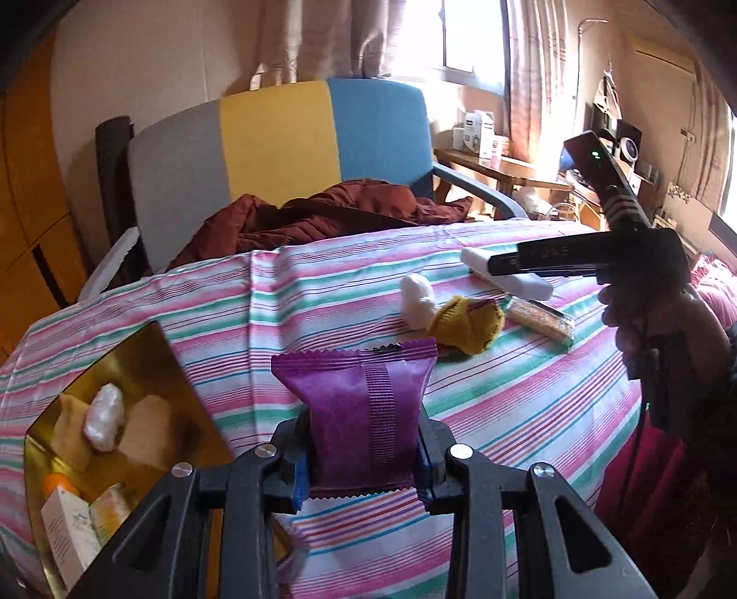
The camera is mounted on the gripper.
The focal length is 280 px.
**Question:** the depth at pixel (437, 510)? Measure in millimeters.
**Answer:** Roughly 65 millimeters.

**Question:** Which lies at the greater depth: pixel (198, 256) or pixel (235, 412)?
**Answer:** It would be pixel (198, 256).

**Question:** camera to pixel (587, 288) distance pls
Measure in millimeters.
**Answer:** Roughly 379 millimeters from the viewpoint.

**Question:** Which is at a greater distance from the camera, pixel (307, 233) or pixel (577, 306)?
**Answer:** Pixel (307, 233) is the farther one.

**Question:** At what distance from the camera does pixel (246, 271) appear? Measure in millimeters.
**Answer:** The camera is 406 millimeters from pixel (246, 271).

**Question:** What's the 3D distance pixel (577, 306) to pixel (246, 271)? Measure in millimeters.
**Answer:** About 517 millimeters apart.

